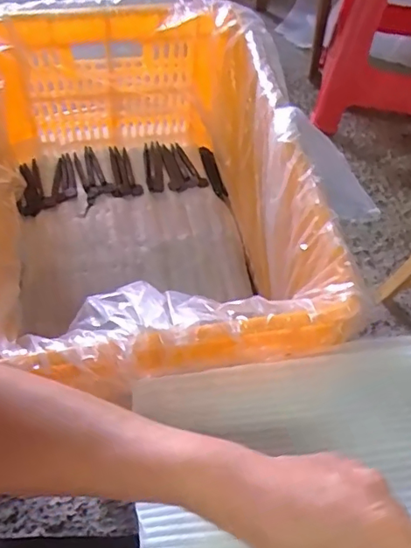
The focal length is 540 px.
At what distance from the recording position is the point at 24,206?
72.8 cm

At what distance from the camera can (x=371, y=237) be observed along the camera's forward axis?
124.0 centimetres

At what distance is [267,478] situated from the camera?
0.268m

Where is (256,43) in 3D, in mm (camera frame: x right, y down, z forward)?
(60, -272, 677)

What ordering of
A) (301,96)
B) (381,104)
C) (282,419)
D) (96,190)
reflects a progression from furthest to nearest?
(301,96)
(381,104)
(96,190)
(282,419)

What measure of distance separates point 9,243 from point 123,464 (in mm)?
360

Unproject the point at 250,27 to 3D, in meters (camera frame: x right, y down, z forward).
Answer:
(0.051, -0.283, 0.660)

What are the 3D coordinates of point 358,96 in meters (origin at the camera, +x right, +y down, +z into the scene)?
(0.363, -0.418, 1.352)

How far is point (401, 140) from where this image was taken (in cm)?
138.2

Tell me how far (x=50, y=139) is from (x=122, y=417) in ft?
1.931

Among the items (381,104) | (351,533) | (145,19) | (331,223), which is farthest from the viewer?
(381,104)

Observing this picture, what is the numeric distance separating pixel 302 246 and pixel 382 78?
0.957 m

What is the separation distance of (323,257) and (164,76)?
15.71 inches

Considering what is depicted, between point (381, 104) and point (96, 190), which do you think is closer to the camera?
point (96, 190)

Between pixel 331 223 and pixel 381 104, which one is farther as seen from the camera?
pixel 381 104

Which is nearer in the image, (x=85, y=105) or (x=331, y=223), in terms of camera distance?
(x=331, y=223)

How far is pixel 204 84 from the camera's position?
738 millimetres

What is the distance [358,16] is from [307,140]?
759 mm

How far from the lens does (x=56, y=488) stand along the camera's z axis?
281mm

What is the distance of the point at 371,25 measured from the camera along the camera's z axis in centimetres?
120.1

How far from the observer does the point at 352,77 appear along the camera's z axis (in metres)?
1.317

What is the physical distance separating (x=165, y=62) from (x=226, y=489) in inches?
23.69

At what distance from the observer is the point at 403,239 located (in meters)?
1.246
